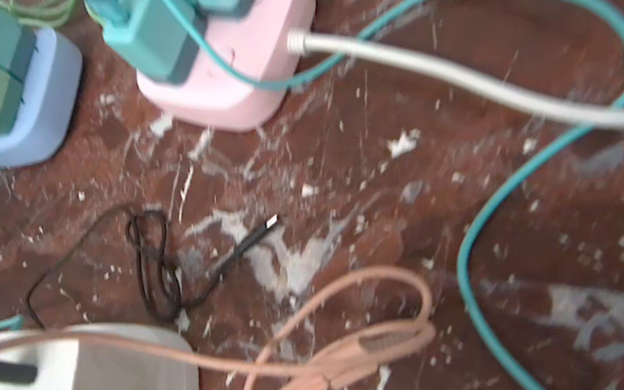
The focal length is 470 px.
the point at <491, 361> or the point at <387, 143> farther away: point at <387, 143>
the point at <521, 225> vs the point at <255, 266> nearer camera: point at <521, 225>
the point at <241, 297> depth value (centimetres): 24.3
the point at <126, 260> depth beyond the point at <335, 220> (centimetres): 4.2
